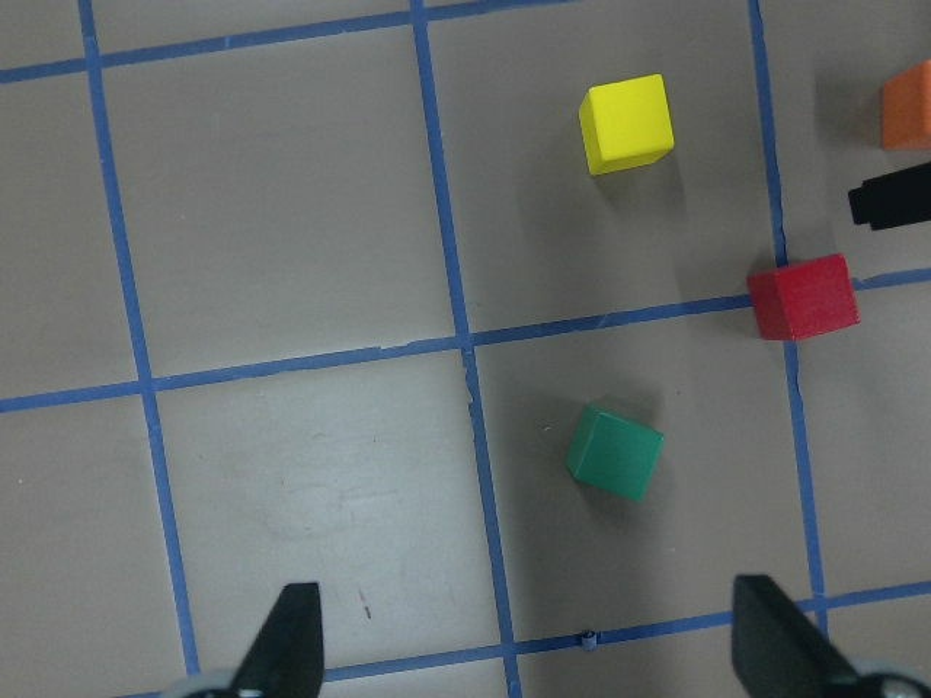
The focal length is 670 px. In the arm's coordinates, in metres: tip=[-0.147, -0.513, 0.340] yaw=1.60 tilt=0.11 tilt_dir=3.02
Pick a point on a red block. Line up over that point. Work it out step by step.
Red block: pixel (806, 298)
Spot straight below the gripper: (483, 425)
Gap right in the image ≈ 0.216 m
Gap up in the image ≈ 0.087 m
Image right, in the arm's axes = (cos(yaw), sin(yaw)) = (cos(1.60), sin(1.60)) = (-0.029, 1.000)
Image up, in the arm's axes = (-sin(yaw), cos(yaw)) = (-1.000, -0.029)
Move = gap right × image right + gap up × image up = 0.216 × (-0.029, 1.000) + 0.087 × (-1.000, -0.029) = (-0.093, 0.213) m
Goal = tip + move = (-0.147, -0.513) + (-0.093, 0.213) = (-0.240, -0.300) m
Length of the move = √((-0.093)² + 0.213²) = 0.232 m
Lined up before the move (within 0.02 m)? 0.232 ≥ 0.02, so no
